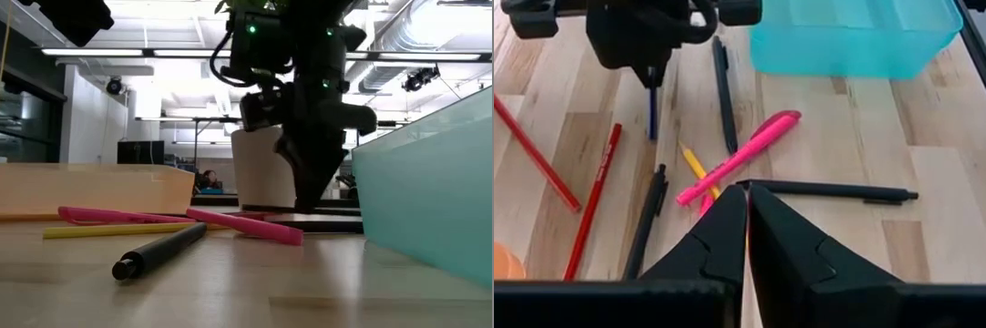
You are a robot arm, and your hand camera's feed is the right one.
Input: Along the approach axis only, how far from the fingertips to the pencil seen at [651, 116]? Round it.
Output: 24 cm.
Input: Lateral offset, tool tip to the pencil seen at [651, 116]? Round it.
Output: Left by 7 cm.
